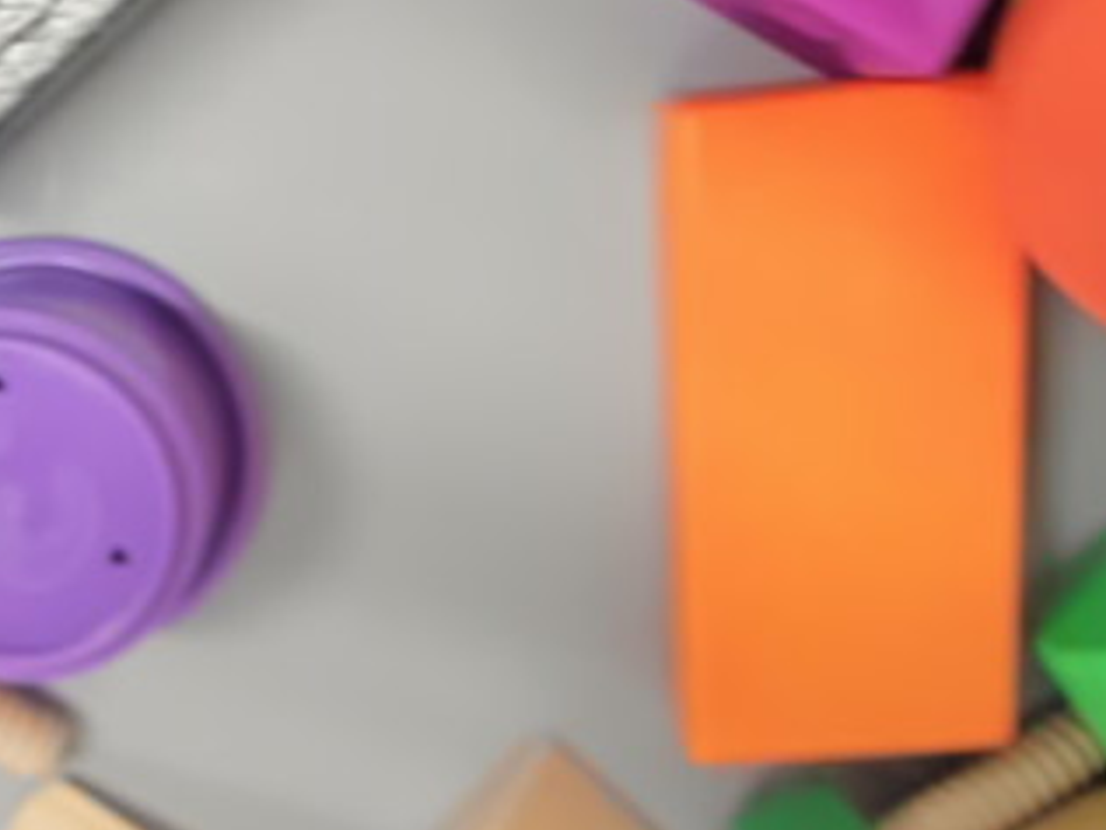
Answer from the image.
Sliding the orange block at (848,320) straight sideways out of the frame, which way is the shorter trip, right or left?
Right.
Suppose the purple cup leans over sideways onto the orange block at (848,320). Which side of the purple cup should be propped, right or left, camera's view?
Right.
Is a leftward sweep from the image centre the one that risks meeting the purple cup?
Yes.
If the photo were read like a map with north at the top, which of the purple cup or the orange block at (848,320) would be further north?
The orange block.
